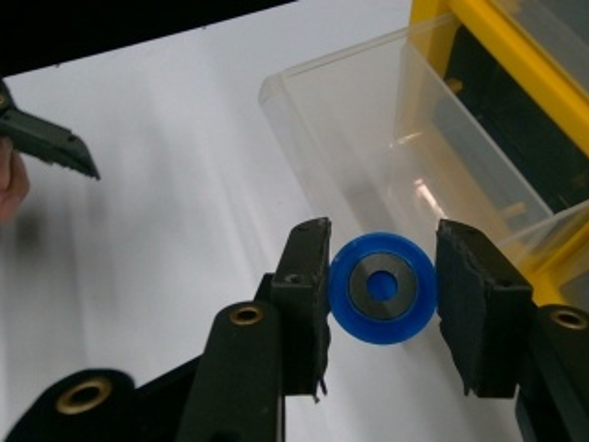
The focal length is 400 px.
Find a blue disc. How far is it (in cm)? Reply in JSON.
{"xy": [383, 275], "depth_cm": 8.7}
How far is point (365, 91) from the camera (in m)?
0.219
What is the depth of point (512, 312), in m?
0.068
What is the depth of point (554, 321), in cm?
6.5
